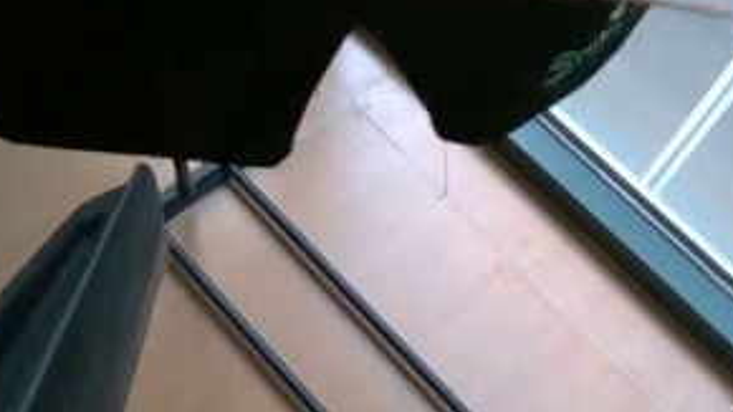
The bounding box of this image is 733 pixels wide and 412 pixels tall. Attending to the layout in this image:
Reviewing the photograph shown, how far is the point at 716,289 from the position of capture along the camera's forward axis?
53.57 inches

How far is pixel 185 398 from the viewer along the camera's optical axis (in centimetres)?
120.1

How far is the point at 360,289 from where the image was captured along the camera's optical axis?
1.30 m

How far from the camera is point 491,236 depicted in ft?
4.51

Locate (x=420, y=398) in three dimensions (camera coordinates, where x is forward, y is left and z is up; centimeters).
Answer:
(124.0, -8.5, -29.5)

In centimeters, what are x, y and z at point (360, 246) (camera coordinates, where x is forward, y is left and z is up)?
(134.3, 0.8, -6.7)

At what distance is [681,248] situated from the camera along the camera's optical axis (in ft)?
4.54

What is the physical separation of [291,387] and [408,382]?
17.9 cm

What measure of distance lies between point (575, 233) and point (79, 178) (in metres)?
0.82

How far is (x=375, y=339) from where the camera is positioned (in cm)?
127.3

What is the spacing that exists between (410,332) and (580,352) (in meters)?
0.28

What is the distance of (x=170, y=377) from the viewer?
1.21 meters

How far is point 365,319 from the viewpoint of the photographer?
1.28 m

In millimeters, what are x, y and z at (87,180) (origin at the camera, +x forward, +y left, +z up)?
(1335, 447, 39)

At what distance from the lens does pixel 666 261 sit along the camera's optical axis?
1.38m
